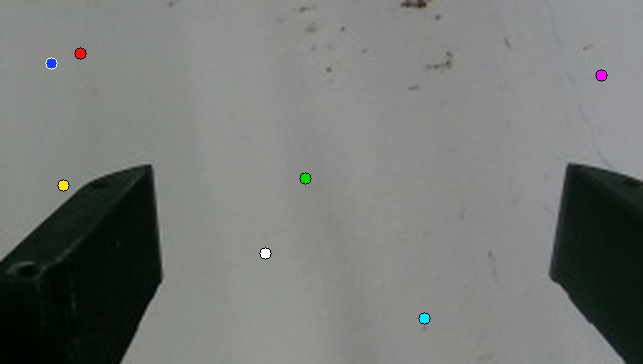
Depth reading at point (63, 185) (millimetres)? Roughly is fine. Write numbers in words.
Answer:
two hundred forty-five millimetres
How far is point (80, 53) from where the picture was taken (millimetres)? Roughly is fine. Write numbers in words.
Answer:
two hundred fifty-three millimetres
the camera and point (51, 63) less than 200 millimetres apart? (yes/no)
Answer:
no
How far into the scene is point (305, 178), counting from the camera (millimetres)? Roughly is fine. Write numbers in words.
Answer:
two hundred forty-nine millimetres
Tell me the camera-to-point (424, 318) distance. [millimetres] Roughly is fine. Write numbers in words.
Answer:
two hundred forty-three millimetres
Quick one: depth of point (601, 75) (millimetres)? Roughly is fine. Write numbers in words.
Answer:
two hundred sixty-one millimetres
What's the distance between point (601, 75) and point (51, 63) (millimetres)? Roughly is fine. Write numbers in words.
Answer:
two hundred sixty-three millimetres
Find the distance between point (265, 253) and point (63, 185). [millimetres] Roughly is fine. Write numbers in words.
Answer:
ninety-eight millimetres
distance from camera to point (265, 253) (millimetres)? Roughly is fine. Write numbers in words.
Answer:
two hundred forty-four millimetres
